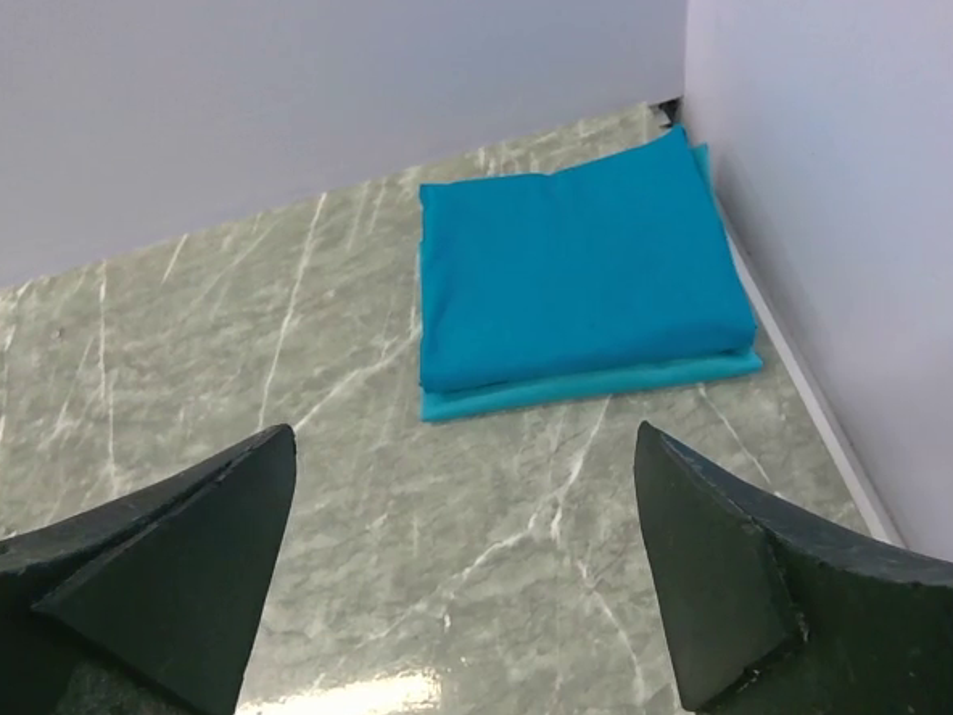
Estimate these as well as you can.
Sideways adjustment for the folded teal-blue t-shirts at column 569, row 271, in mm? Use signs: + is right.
+66
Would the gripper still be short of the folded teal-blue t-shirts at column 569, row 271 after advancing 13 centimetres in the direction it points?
yep
